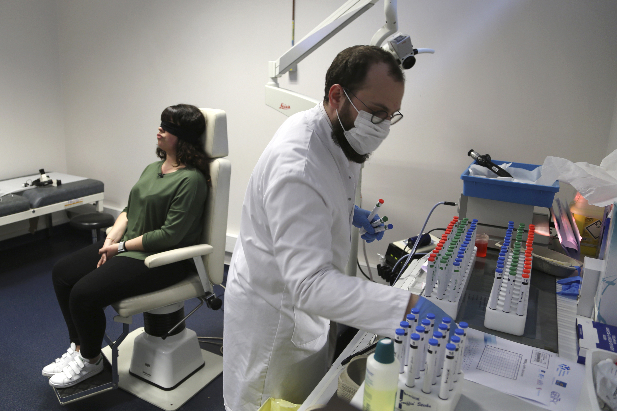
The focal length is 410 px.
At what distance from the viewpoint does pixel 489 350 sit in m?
0.91

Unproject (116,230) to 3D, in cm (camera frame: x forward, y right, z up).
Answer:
(198, -94, -12)

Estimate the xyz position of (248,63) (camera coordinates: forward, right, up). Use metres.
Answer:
(2.76, -0.41, 0.97)

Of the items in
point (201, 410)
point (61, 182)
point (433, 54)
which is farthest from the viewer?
point (61, 182)

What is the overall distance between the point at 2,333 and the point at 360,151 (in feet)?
7.53

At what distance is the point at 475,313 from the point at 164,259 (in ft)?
3.94

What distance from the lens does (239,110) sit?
9.39 ft

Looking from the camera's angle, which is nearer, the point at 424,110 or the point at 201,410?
the point at 201,410

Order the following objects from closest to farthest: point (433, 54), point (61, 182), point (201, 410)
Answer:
point (201, 410) < point (433, 54) < point (61, 182)

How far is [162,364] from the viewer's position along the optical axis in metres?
1.85

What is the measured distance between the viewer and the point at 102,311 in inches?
67.0

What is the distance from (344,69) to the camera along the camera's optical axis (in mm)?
969

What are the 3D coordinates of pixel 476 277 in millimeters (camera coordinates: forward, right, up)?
(1265, 524, -225)

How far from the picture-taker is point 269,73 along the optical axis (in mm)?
1852

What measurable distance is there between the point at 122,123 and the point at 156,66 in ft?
1.94

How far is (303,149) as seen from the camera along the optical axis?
3.03 ft

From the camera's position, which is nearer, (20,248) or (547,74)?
(547,74)

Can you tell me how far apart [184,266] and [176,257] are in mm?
146

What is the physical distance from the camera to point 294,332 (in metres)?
1.06

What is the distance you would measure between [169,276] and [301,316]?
0.92 meters

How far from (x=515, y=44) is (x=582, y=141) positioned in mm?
587

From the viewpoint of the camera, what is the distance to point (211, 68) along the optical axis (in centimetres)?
289

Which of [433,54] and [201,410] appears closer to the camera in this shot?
[201,410]
